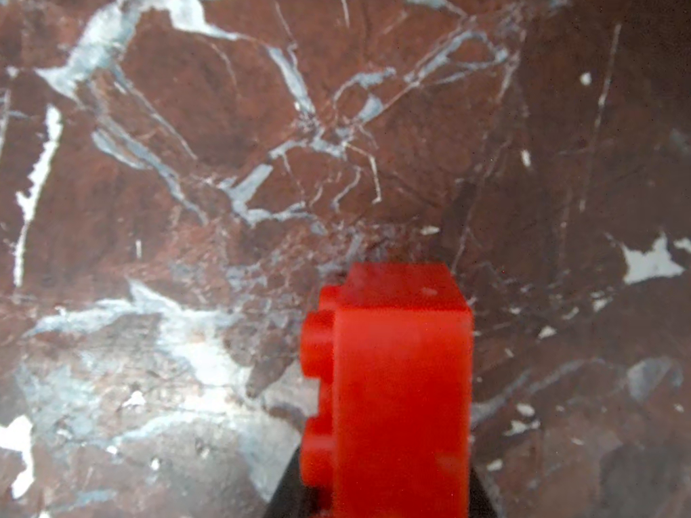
Question: Which has the lower depth value, the red brick at (398, 395) or the table at (232, 78)?
A: the table
B: the red brick
Answer: B

Question: Give me the depth of the surface at (11, 426).
A: 4.2 inches
B: 2.5 inches
C: 1.5 inches
Answer: A

Question: Give me the range from the camera to the surface at (426, 328).
A: 2.5 inches
B: 1.6 inches
Answer: A

Question: what is distance of the surface at (415, 32) to the camera
A: 3.4 inches
B: 5.3 inches
Answer: A

Question: Estimate the real-world distance between the table at (232, 78) and the surface at (426, 328).
A: 2.4 inches
B: 5.2 inches
Answer: A

Question: what depth is the surface at (257, 124) at
A: 2.5 inches
B: 1.8 inches
C: 3.6 inches
D: 1.3 inches
Answer: C

Question: How far is the surface at (415, 32) from the red brick at (398, 395)?
A: 2.5 inches
B: 0.8 inches
C: 4.2 inches
D: 1.4 inches
Answer: A

Question: Need depth of the surface at (660, 402) from the camera.
A: 5.8 inches
B: 3.8 inches
Answer: B

